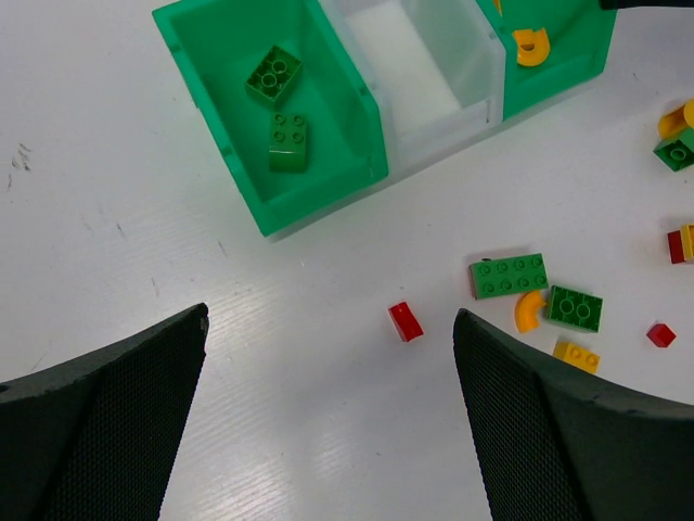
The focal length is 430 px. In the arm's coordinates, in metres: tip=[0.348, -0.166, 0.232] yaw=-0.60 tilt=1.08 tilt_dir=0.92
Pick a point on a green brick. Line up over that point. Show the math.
Green brick: pixel (512, 276)
Spot straight below the gripper: (313, 334)
Error right in the image ≈ 0.168 m
Error up in the image ≈ 0.052 m
Image right, in the arm's axes = (cos(yaw), sin(yaw)) = (cos(-0.60), sin(-0.60)) = (0.825, -0.565)
Image up, in the arm's axes = (-sin(yaw), cos(yaw)) = (0.565, 0.825)
Move = error right × image right + error up × image up = 0.168 × (0.825, -0.565) + 0.052 × (0.565, 0.825) = (0.168, -0.052) m
Goal = tip + move = (0.348, -0.166) + (0.168, -0.052) = (0.516, -0.218) m
Length of the move = √(0.168² + (-0.052)²) = 0.176 m
Lined up already (within 0.02 m)? 0.176 ≥ 0.02, so no
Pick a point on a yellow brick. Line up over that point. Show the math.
Yellow brick: pixel (567, 350)
Spot straight below the gripper: (313, 334)
Error right in the image ≈ 0.221 m
Error up in the image ≈ -0.010 m
Image right, in the arm's axes = (cos(yaw), sin(yaw)) = (cos(-0.60), sin(-0.60)) = (0.825, -0.565)
Image up, in the arm's axes = (-sin(yaw), cos(yaw)) = (0.565, 0.825)
Move = error right × image right + error up × image up = 0.221 × (0.825, -0.565) + (-0.010) × (0.565, 0.825) = (0.177, -0.133) m
Goal = tip + move = (0.348, -0.166) + (0.177, -0.133) = (0.525, -0.299) m
Length of the move = √(0.177² + (-0.133)²) = 0.221 m
Lined up already (within 0.02 m)? 0.221 ≥ 0.02, so no
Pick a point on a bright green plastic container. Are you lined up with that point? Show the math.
Bright green plastic container: pixel (218, 40)
Spot straight below the gripper: (313, 334)
Error right in the image ≈ -0.091 m
Error up in the image ≈ 0.242 m
Image right, in the arm's axes = (cos(yaw), sin(yaw)) = (cos(-0.60), sin(-0.60)) = (0.825, -0.565)
Image up, in the arm's axes = (-sin(yaw), cos(yaw)) = (0.565, 0.825)
Move = error right × image right + error up × image up = -0.091 × (0.825, -0.565) + 0.242 × (0.565, 0.825) = (0.062, 0.251) m
Goal = tip + move = (0.348, -0.166) + (0.062, 0.251) = (0.410, 0.085) m
Length of the move = √(0.062² + 0.251²) = 0.259 m
Lined up (within 0.02 m)? 0.259 ≥ 0.02, so no
